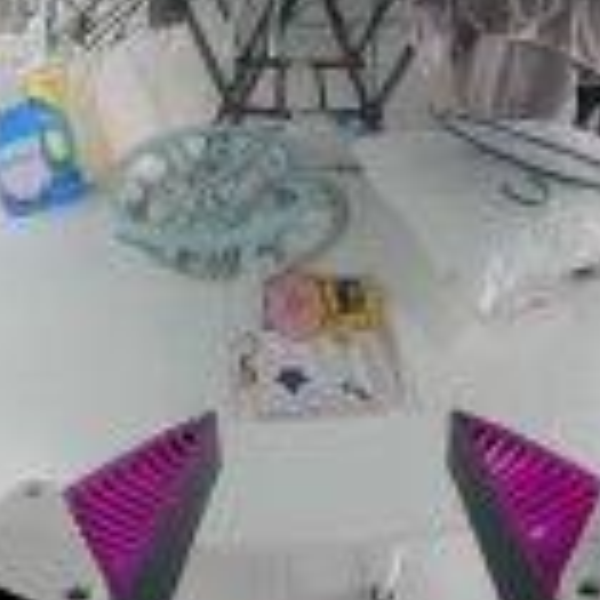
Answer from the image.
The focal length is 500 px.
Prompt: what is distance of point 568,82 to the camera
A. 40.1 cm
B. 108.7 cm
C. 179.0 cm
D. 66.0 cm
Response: B. 108.7 cm

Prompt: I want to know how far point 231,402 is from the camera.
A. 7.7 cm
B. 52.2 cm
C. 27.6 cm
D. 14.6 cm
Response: B. 52.2 cm

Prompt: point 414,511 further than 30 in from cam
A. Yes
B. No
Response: B. No

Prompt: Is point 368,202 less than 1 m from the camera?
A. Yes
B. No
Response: A. Yes

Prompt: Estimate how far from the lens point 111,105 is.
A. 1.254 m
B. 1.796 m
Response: B. 1.796 m

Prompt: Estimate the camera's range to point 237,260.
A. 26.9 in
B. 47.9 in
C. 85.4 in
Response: A. 26.9 in

